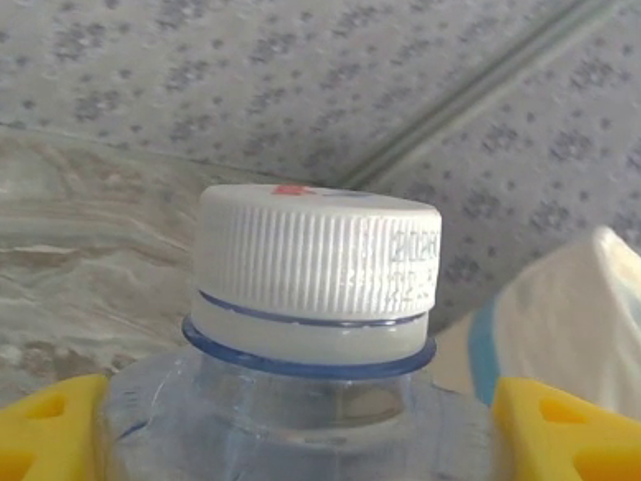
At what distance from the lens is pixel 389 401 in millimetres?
80

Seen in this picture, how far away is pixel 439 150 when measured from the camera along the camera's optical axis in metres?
0.872

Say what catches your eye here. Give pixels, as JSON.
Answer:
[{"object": "clear bottle", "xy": [308, 394]}]

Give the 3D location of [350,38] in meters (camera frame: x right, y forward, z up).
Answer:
(0.030, 0.650, 0.207)

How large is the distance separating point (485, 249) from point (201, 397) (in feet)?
2.565

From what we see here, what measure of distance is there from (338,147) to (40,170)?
419 millimetres

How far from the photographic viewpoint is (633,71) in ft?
2.399

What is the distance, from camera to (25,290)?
1.531 ft

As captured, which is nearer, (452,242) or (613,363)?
(613,363)

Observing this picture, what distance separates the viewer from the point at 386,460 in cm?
7.4

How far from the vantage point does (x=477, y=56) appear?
790 mm

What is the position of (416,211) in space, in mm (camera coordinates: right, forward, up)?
(12, 79, 4)

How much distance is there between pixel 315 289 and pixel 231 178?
27.15 inches

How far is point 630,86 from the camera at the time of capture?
0.734 m

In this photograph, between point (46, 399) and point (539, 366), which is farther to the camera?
point (539, 366)

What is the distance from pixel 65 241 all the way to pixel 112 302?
0.206ft

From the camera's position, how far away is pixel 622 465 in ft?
0.240

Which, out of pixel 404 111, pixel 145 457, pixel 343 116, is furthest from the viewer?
pixel 404 111
